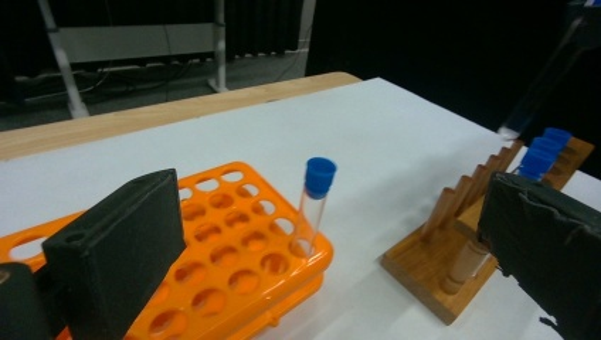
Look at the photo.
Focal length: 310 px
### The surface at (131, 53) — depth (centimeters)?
The distance from the camera to the surface at (131, 53) is 151.1 centimeters.

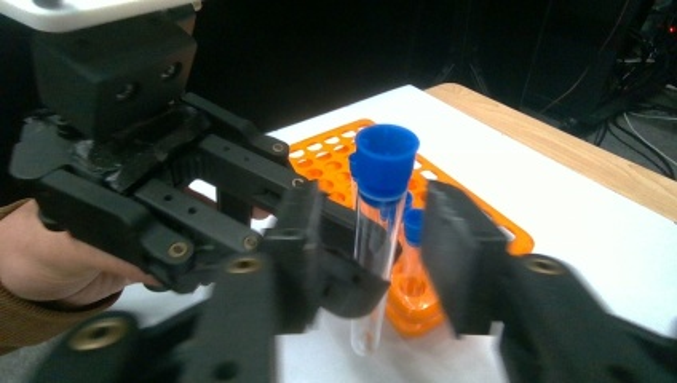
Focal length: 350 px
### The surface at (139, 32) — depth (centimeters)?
The distance from the camera to the surface at (139, 32) is 12.0 centimeters.

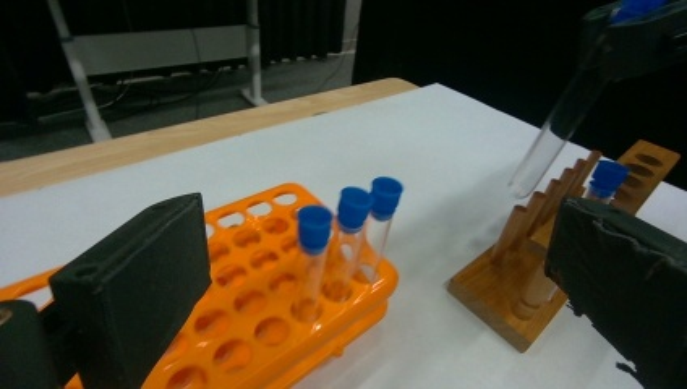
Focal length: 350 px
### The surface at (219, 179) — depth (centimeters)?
The distance from the camera to the surface at (219, 179) is 35.9 centimeters.

